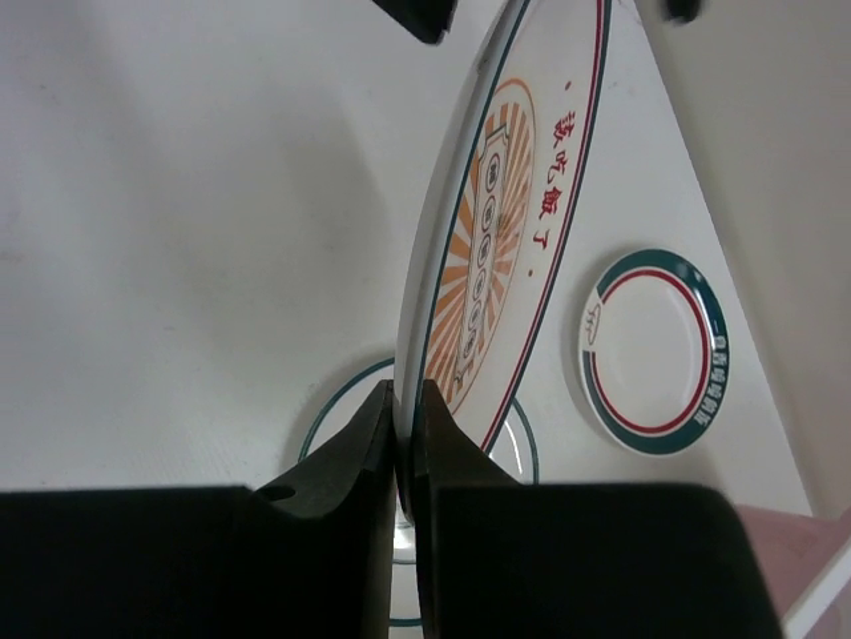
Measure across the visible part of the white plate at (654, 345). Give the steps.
Physical size ≈ 17.6 cm
Edges: (654, 249), (654, 454)
Size in the image = 454 - 249 = 205 px
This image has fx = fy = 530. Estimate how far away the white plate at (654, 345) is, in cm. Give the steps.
Distance = focal length * physical size / size in the image = 530 * 17.6 / 205 = 45.5 cm
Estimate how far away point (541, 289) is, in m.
0.220
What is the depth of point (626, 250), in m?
0.461
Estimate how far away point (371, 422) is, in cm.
10.8
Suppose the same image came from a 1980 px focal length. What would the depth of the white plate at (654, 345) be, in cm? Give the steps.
Distance = focal length * physical size / size in the image = 1980 * 17.6 / 205 = 170.0 cm
